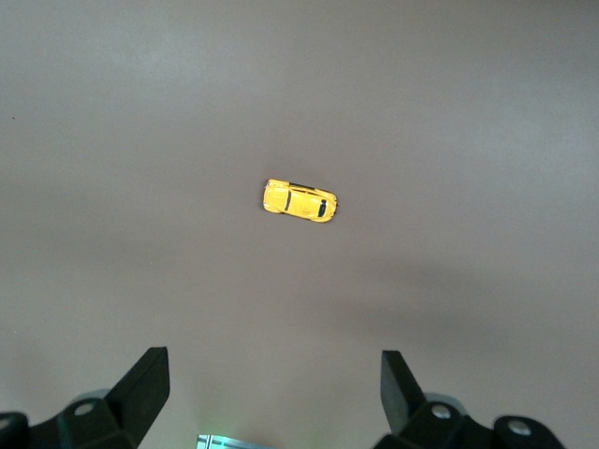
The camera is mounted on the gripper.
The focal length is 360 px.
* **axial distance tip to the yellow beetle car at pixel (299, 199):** 14 in
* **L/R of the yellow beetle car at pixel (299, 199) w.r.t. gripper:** Right
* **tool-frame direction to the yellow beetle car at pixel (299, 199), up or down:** Up
